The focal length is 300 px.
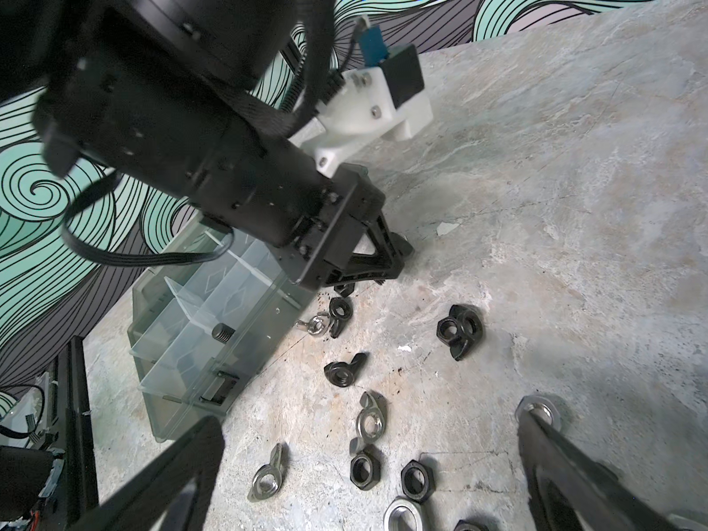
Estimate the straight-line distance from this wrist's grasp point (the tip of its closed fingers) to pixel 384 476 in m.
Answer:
0.129

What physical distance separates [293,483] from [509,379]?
0.559 ft

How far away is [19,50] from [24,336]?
0.685m

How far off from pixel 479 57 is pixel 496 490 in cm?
46.5

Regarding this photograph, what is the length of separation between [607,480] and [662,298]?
6.46 inches

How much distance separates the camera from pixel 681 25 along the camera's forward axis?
0.848ft

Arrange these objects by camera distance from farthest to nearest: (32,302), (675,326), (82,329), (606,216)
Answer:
1. (82,329)
2. (32,302)
3. (606,216)
4. (675,326)

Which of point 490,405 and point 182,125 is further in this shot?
point 490,405

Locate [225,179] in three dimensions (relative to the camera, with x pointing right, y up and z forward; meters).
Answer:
(-0.060, 0.038, 0.143)

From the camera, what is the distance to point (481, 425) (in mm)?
181

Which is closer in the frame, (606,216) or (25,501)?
(606,216)

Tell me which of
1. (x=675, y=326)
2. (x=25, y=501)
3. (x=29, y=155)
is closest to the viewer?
(x=675, y=326)

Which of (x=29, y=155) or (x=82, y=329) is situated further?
(x=82, y=329)

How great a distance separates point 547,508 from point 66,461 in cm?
51.2

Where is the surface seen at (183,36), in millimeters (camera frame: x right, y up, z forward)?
(-60, 76, 108)

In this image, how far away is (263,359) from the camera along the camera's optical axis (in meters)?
0.299

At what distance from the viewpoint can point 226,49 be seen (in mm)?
113

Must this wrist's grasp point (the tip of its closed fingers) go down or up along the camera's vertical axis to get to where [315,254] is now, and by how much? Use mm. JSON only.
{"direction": "up", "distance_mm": 54}

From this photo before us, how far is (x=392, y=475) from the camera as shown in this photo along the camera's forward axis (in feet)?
0.633

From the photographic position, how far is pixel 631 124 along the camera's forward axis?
23.3cm

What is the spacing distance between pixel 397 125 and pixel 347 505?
0.235 metres

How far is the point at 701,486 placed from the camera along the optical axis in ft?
0.413

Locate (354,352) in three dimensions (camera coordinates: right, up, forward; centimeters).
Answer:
(0.2, -6.9, 25.7)

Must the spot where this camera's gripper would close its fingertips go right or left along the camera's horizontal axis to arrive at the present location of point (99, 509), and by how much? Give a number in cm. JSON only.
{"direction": "left", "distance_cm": 5.5}

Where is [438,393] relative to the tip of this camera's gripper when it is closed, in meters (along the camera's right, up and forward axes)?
(0.055, -0.033, 0.109)

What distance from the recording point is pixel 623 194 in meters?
0.208

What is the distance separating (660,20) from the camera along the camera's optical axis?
275 mm
